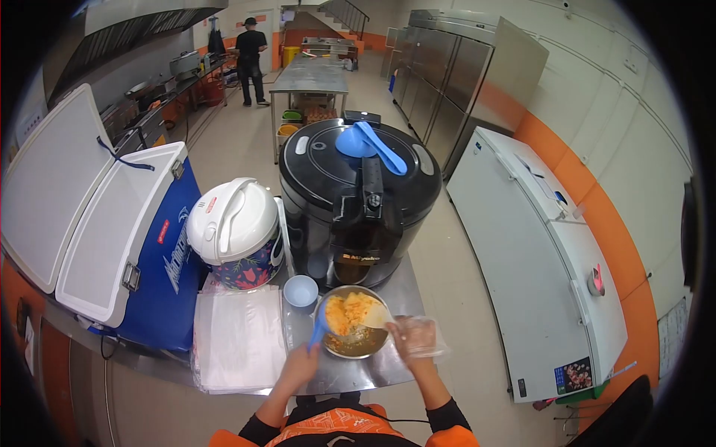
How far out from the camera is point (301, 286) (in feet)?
2.05

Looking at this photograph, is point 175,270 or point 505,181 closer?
point 175,270

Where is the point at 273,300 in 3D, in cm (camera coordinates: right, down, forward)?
(-21.5, 18.8, 60.3)

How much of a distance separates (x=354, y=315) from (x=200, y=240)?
38.9 cm

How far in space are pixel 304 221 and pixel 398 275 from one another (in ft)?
1.35

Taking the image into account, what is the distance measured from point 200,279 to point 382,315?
53.8 cm

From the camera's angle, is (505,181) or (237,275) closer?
(237,275)

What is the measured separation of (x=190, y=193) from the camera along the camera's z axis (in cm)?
52.0

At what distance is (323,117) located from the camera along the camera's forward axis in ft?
6.59

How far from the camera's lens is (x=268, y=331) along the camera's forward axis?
550 mm

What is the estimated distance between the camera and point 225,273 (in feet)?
1.66

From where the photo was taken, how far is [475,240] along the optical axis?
173.6 centimetres

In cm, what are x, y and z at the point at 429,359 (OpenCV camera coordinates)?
(14.5, 22.9, 35.2)

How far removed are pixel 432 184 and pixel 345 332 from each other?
1.243ft

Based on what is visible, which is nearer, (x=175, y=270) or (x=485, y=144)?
(x=175, y=270)

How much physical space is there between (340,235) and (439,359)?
1.32 metres

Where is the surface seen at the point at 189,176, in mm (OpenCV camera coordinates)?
(-447, -160, 510)

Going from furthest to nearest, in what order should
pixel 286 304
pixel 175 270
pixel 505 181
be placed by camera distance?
pixel 505 181, pixel 286 304, pixel 175 270

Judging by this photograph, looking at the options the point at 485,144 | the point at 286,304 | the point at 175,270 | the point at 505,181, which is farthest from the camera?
the point at 485,144

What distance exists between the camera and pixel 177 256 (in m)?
0.46

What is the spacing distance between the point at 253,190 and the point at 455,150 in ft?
6.70

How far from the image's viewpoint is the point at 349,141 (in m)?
0.48

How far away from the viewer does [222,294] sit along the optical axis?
0.59 metres
